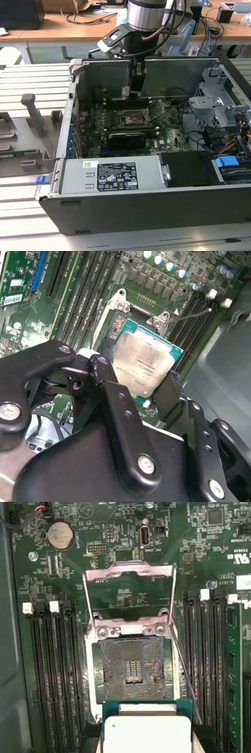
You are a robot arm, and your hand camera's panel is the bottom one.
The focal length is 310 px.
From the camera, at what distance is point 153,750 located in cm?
14.6

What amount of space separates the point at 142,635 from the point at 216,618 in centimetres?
6.2

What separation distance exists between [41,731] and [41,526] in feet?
0.56

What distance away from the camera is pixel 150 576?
246 mm

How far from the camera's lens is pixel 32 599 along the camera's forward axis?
249 mm

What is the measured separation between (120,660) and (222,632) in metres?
0.09

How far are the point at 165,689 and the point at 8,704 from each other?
125 millimetres

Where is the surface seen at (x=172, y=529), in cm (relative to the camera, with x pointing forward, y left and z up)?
(24.1, -3.8, 7.8)

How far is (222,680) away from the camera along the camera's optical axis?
0.26 metres

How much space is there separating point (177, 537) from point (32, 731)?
0.20 metres

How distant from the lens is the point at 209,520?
240mm

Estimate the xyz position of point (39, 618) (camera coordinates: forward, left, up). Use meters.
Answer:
(0.242, 0.068, 0.007)

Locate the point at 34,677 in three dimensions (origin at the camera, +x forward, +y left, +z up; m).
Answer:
(0.258, 0.077, -0.042)

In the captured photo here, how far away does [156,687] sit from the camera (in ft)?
0.84

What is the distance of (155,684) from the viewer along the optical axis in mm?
257

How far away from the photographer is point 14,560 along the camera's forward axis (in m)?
0.24

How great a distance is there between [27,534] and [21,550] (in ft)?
0.04

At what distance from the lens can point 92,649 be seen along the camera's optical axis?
0.25 metres
